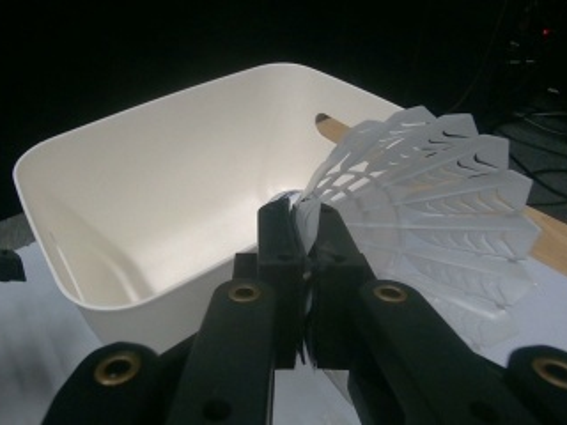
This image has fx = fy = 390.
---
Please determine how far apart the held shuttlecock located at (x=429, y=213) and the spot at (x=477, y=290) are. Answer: 3.2 centimeters
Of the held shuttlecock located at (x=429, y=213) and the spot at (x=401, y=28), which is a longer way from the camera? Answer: The spot at (x=401, y=28)
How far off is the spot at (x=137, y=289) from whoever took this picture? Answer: 35.1 centimeters
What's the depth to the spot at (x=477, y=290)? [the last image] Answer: 14.3 centimeters
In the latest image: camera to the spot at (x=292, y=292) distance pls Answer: 7.9 centimeters
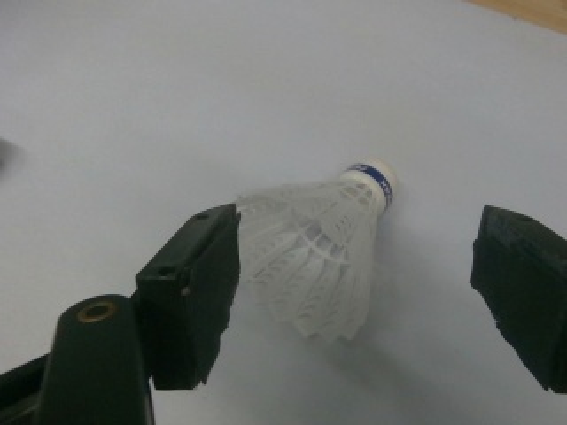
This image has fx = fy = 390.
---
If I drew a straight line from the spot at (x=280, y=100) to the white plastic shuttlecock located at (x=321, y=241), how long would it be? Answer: 9.2 centimeters
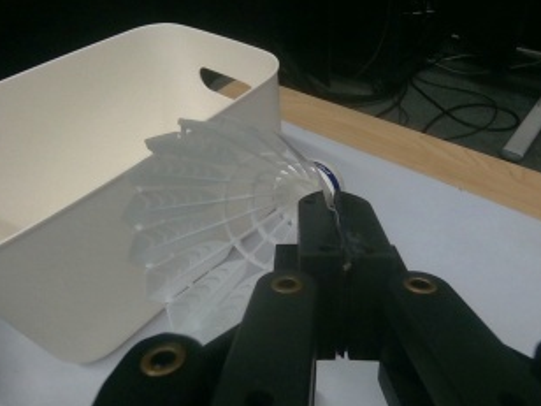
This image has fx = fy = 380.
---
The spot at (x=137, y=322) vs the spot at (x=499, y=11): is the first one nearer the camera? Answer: Yes
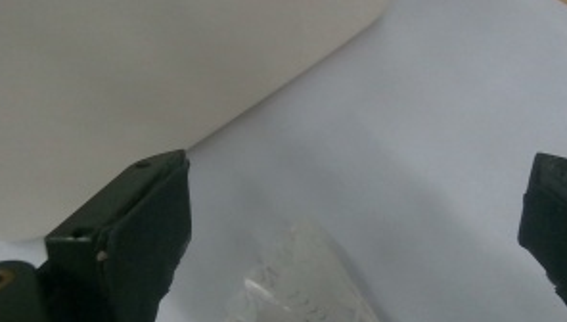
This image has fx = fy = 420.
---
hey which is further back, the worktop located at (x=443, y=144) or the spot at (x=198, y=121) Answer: The worktop located at (x=443, y=144)
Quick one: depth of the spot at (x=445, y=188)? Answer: 19.9 centimeters
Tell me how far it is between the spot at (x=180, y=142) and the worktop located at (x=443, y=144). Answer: 13.0 centimeters
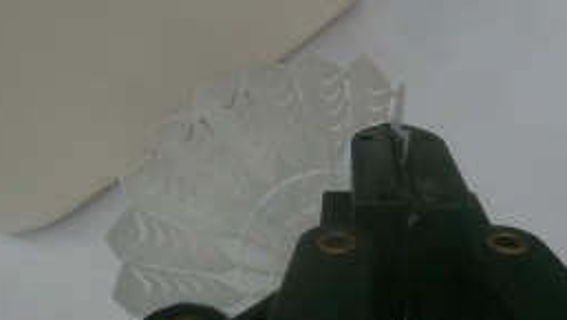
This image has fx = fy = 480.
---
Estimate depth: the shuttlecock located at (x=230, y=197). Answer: 16.6 centimeters
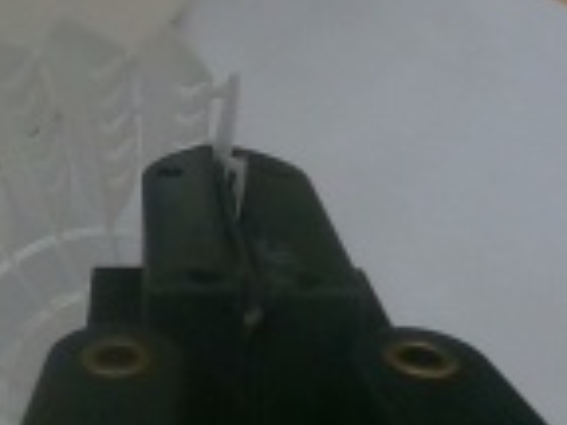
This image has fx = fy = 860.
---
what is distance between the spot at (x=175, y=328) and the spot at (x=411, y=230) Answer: 21.7 centimeters
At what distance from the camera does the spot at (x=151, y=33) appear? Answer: 29.5 centimeters
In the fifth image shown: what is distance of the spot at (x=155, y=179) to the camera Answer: 16.4 centimeters
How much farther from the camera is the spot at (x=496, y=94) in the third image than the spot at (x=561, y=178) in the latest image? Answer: 127.8 centimeters
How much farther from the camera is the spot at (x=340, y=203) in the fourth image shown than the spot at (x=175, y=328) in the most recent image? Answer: 11.3 centimeters
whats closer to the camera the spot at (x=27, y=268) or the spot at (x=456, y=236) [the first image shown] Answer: The spot at (x=456, y=236)
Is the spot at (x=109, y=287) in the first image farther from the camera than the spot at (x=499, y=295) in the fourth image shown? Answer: Yes
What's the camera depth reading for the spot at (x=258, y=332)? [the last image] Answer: 8.1 centimeters
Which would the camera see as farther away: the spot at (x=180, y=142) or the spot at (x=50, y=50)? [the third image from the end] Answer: The spot at (x=180, y=142)
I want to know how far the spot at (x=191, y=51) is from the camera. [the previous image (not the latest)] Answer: 20.3 centimeters
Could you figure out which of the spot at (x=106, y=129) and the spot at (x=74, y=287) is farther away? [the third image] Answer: The spot at (x=106, y=129)
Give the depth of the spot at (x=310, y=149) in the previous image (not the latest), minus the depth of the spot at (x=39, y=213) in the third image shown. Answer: -21.2 centimeters
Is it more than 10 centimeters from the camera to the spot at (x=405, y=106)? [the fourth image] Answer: Yes
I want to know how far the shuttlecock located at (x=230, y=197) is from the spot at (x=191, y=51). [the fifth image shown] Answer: 7.1 centimeters
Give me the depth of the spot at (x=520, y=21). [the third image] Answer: 133.1 centimeters
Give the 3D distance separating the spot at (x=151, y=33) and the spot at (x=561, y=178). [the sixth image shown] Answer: 15.0 centimeters
